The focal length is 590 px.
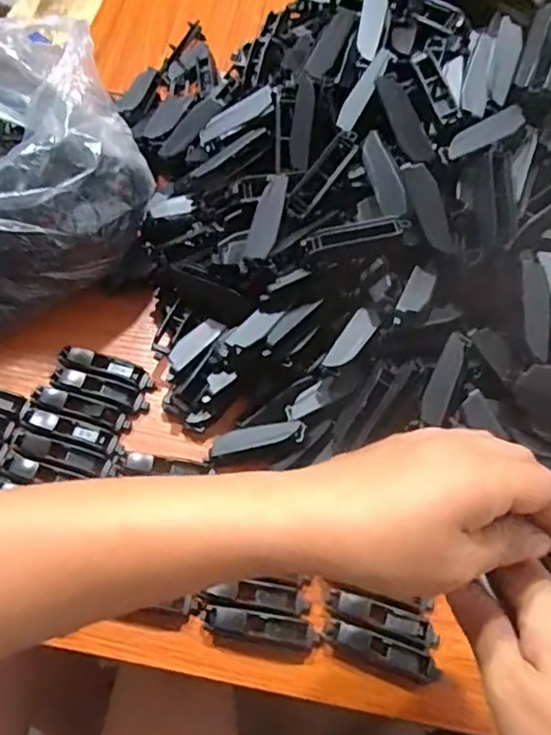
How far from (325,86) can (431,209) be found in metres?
0.125

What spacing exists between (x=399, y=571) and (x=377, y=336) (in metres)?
0.215

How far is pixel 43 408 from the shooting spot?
432mm

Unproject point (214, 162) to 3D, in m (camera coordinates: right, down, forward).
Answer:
(-0.049, -0.163, 0.466)

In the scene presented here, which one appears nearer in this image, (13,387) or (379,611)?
(379,611)

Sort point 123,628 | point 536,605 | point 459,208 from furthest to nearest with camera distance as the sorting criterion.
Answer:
point 459,208
point 123,628
point 536,605

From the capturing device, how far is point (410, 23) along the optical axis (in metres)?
0.478

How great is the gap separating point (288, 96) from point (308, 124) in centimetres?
3.1

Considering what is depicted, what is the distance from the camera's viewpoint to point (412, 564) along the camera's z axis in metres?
0.239

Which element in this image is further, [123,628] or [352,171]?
[352,171]

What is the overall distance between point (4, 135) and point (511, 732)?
21.29 inches

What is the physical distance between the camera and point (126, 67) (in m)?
0.633

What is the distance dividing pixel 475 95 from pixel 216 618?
1.317 ft

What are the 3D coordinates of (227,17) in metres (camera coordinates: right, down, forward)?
(-0.058, -0.413, 0.686)

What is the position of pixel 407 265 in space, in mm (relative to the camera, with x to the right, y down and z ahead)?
(94, -75, 440)

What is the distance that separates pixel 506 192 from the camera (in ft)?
1.350

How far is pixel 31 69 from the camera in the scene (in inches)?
16.81

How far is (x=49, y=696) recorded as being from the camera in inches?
29.07

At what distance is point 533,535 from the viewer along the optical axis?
10.50 inches

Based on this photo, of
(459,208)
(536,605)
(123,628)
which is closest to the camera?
(536,605)

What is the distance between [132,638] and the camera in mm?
377

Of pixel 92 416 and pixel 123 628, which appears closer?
pixel 123 628

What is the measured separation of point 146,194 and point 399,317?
20.7 centimetres
